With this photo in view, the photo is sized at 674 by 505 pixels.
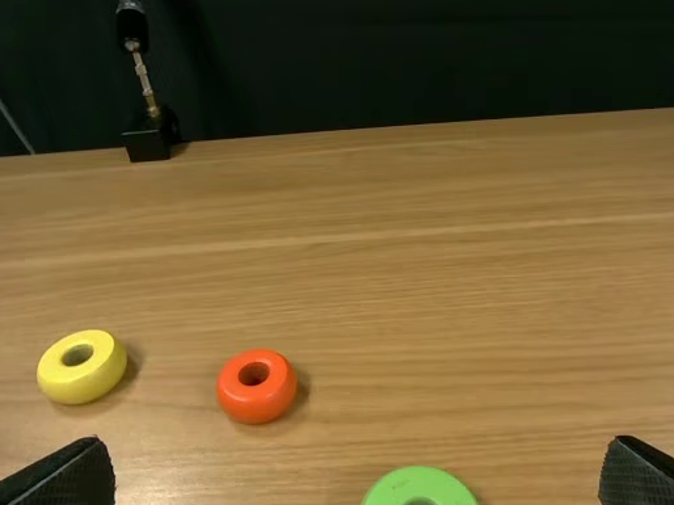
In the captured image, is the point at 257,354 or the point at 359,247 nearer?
the point at 257,354

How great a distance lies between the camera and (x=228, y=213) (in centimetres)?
46.9

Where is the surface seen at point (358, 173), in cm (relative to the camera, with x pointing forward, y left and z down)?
(51.4, -2.2, -7.8)

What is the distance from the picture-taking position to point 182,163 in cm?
57.3

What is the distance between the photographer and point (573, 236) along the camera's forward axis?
1.282 ft

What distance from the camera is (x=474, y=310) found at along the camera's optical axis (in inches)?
13.05

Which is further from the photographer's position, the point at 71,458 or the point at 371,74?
the point at 371,74

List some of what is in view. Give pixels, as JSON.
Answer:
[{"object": "orange ring", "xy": [257, 402]}]

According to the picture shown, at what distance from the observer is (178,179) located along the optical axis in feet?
1.766

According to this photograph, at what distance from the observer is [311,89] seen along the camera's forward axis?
683 mm

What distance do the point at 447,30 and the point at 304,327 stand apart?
46.3 cm

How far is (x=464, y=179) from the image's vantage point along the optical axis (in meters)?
0.484

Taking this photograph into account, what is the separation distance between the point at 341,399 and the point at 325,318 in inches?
2.74

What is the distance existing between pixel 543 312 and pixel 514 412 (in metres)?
0.086

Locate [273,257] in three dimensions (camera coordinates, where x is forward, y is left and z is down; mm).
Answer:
(403, 50, 4)

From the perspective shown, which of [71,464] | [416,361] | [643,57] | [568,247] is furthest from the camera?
[643,57]

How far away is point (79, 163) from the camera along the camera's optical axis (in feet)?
1.969

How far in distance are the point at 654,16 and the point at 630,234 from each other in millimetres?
367
